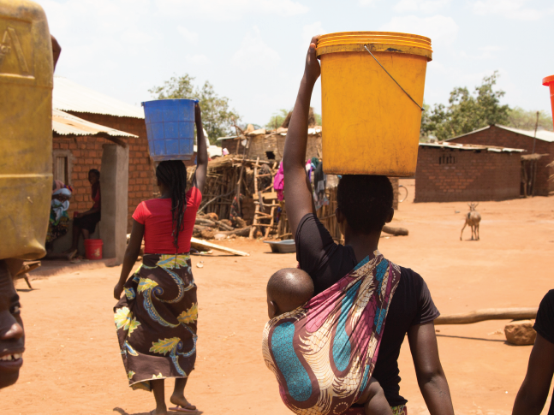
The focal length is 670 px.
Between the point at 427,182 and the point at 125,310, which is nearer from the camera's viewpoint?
the point at 125,310

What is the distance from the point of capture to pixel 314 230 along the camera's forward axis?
2053 mm

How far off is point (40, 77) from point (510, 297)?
884 centimetres

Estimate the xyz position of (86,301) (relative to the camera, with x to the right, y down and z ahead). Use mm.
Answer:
(-2581, 1273, 8957)

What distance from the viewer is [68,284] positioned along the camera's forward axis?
1016 centimetres

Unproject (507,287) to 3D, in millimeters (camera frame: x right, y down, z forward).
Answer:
(3350, 1176, 9927)

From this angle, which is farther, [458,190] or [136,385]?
[458,190]

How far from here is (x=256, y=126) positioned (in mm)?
23058

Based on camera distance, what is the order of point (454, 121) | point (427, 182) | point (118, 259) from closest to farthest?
1. point (118, 259)
2. point (427, 182)
3. point (454, 121)

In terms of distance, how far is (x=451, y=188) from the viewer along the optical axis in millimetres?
28204

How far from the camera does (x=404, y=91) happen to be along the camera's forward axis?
2105mm

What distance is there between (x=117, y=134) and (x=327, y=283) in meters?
10.2

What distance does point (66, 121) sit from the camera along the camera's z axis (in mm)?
11796

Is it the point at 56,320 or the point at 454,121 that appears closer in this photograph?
the point at 56,320

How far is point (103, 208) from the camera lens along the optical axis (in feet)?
39.5

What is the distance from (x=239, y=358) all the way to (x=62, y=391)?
178 centimetres

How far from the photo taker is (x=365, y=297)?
1.97m

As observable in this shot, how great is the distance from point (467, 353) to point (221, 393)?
8.42 feet

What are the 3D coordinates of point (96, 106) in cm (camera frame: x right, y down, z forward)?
(-402, -225, 1483)

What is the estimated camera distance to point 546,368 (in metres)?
2.13

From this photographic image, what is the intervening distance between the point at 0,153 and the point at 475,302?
850cm

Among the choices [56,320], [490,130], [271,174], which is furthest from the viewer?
[490,130]

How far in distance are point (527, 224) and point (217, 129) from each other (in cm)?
2281
